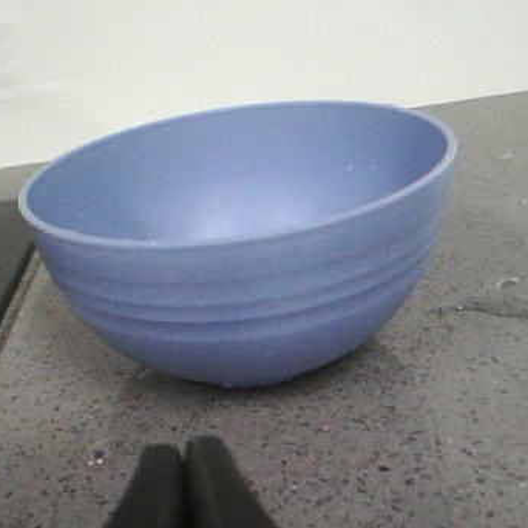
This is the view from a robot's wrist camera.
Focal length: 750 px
Calculate the distance from the speckled counter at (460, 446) to the blue bowl at (244, 240).
=> ~9.2 cm
Estimate the blue bowl's real width, not how big it looks in the image.
=> ~12.1 cm
